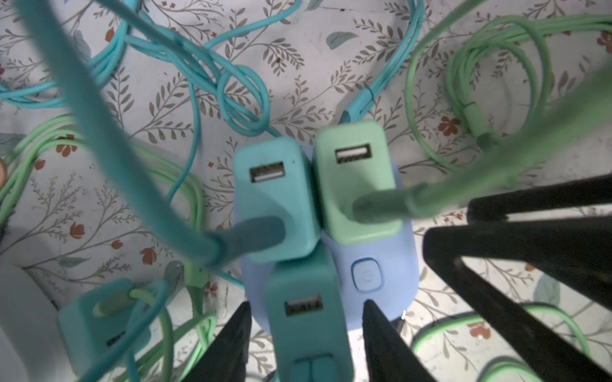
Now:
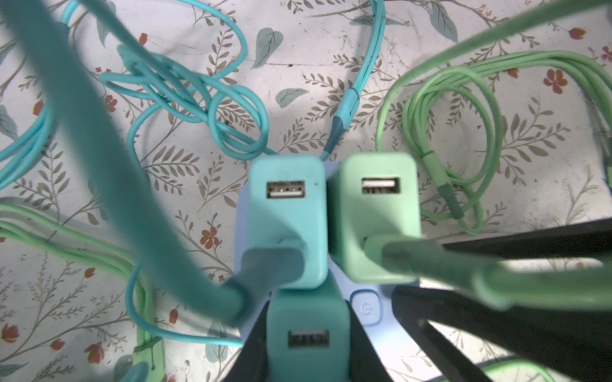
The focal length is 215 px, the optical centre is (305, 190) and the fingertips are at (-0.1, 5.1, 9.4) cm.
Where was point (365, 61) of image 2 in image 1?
[415, 11]
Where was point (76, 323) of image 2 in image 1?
[134, 228]
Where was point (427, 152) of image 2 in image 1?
[469, 103]
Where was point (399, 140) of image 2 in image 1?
[442, 89]
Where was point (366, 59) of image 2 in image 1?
[416, 8]
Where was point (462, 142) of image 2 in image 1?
[506, 95]
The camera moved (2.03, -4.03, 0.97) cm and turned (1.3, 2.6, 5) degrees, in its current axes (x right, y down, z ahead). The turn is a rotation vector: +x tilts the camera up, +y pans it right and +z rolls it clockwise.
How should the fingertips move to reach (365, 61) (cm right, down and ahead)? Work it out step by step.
Match in image 1: (415, 11)
Lens distortion: small
Without the rotation = (415, 11) rotated by (-1.3, -2.6, -5) degrees = (386, 14)
Disparity in y = 14 − 61 = -47 px
Pixels from centre = 14 − 190 = -176 px
Depth = (focal length × move down − pixels from centre × move ahead) / disparity = (215 × (-4.03) − (-176) × 0.97) / (-47) = (-866.45 − (-170.72)) / (-47) = -695.73 / (-47) = 14.8 cm
Right of the camera ≈ 4.1 cm
Down from the camera ≈ -8.3 cm
From the fingertips = (right, down, depth) − fingertips = (4.1, -8.3, 14.8) − (-0.1, 5.1, 9.4) = (4.2, -13.4, 5.4) cm
If I closed now, would that point be between the fingertips? no
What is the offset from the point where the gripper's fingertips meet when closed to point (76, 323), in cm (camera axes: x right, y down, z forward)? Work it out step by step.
Match in image 1: (134, 228)
Lens distortion: small
Without the rotation = (134, 228) rotated by (-1.3, -2.6, -5) degrees = (121, 250)
Disparity in y = 250 − 323 = -73 px
Pixels from centre = 250 − 190 = 60 px
Depth = (focal length × move down − pixels from centre × move ahead) / disparity = (215 × (-4.03) − 60 × 0.97) / (-73) = (-866.45 − 58.2) / (-73) = -924.65 / (-73) = 12.7 cm
Right of the camera ≈ -13.6 cm
Down from the camera ≈ 7.4 cm
From the fingertips = (right, down, depth) − fingertips = (-13.6, 7.4, 12.7) − (-0.1, 5.1, 9.4) = (-13.5, 2.3, 3.3) cm
If I closed now, would that point be between the fingertips? no
